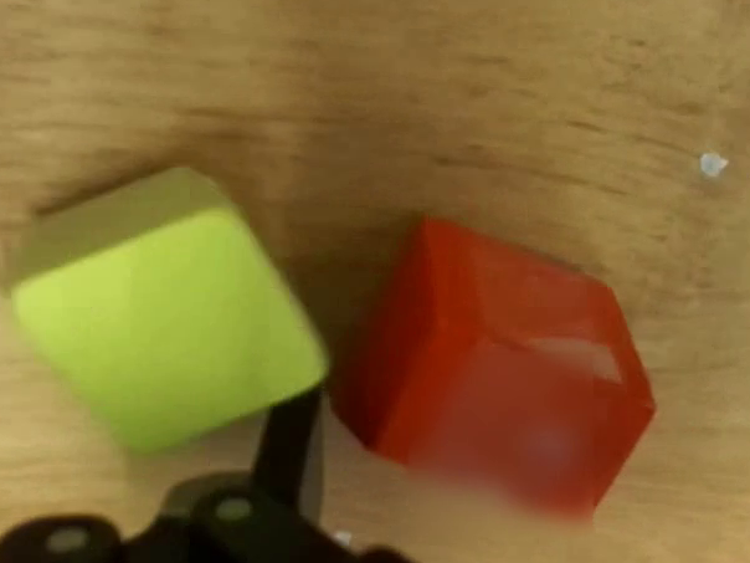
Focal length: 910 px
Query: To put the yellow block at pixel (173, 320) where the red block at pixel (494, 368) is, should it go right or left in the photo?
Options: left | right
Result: right
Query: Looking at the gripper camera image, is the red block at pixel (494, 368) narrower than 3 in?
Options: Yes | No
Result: Yes
